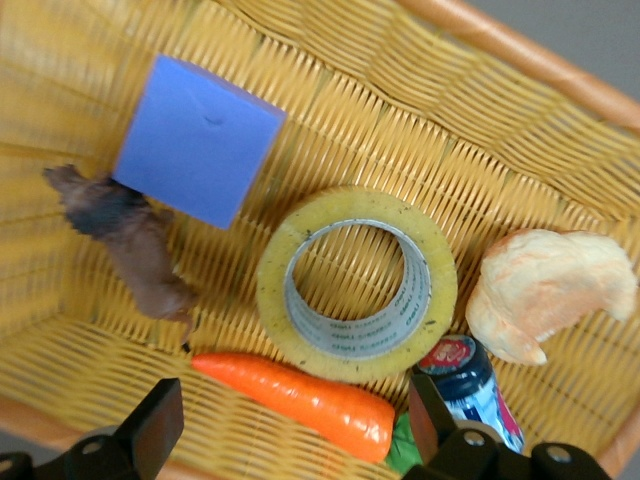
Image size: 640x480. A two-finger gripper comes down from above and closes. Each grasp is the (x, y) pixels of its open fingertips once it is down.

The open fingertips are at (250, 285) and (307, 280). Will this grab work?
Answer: Yes

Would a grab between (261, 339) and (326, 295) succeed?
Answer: Yes

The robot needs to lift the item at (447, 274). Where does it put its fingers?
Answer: [[366, 266], [475, 272]]

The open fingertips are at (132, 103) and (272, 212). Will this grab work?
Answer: Yes

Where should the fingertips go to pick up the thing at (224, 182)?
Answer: [[170, 221], [245, 66]]

